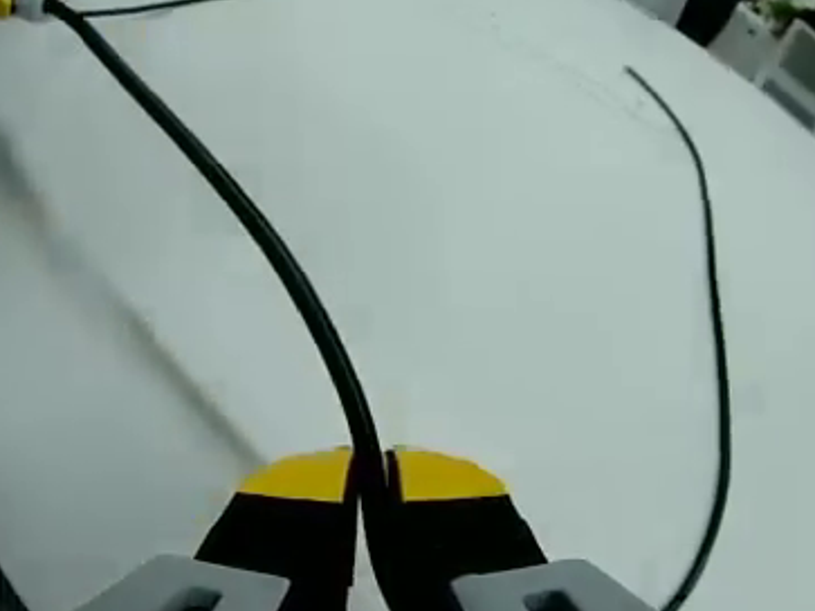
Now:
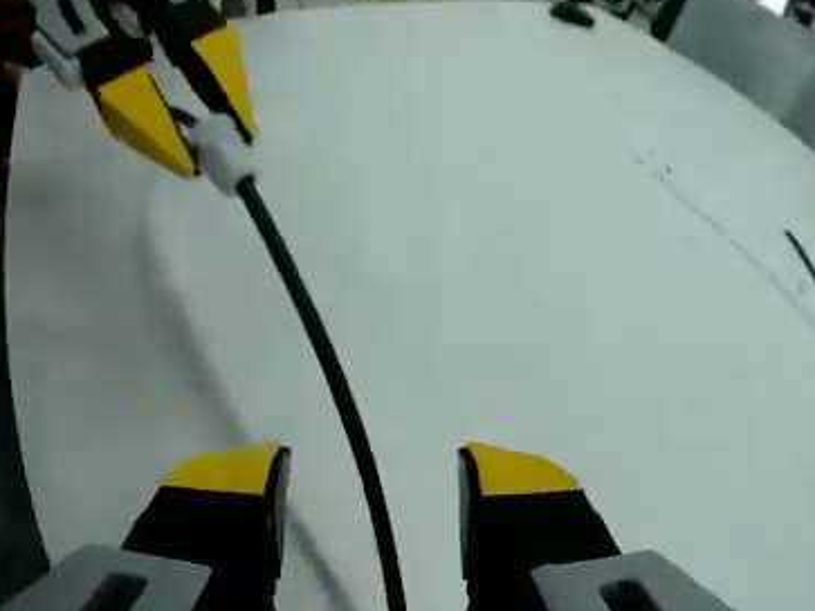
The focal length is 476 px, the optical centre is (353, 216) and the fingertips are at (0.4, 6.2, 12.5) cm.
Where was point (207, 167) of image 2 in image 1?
out of view
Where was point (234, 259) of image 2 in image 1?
[91, 135]
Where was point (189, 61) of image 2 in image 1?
out of view
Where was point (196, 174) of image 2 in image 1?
[12, 10]
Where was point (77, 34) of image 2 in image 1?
out of view
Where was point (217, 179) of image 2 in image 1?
[28, 8]
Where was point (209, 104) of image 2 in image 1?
out of view
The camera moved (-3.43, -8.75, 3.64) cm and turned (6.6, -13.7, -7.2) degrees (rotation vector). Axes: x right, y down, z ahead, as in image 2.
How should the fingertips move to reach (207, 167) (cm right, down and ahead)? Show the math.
In image 1: out of view, so can't triangulate
Depth by eye ≈ 17.6 cm
Right of the camera ≈ -5.6 cm
Down from the camera ≈ -1.9 cm
Offset = (right, down, depth) - fingertips = (-5.6, -1.9, 17.6) - (0.4, 6.2, 12.5) = (-6.0, -8.1, 5.1) cm
Between the fingers? no
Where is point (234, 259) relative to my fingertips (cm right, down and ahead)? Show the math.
In image 1: (91, 135)
Lens distortion: too large to triangulate
Depth by eye ≈ 29.6 cm
Right of the camera ≈ -7.6 cm
Down from the camera ≈ 2.7 cm
Offset = (right, down, depth) - fingertips = (-7.6, 2.7, 29.6) - (0.4, 6.2, 12.5) = (-8.0, -3.5, 17.1) cm
Between the fingers? no
